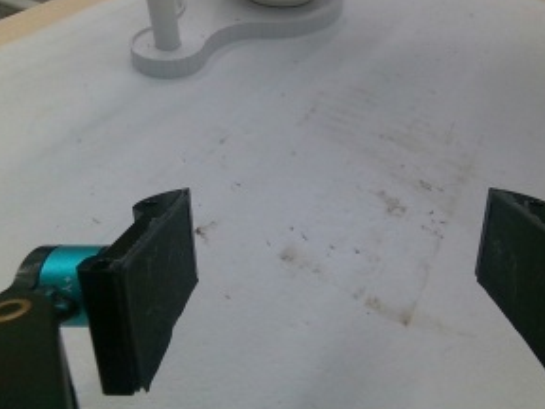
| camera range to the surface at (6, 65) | 328 millimeters |
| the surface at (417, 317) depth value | 204 millimeters |
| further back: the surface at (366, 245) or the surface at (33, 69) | The surface at (33, 69) |
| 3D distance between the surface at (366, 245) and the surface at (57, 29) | 323 millimeters |
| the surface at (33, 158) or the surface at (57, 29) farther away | The surface at (57, 29) |
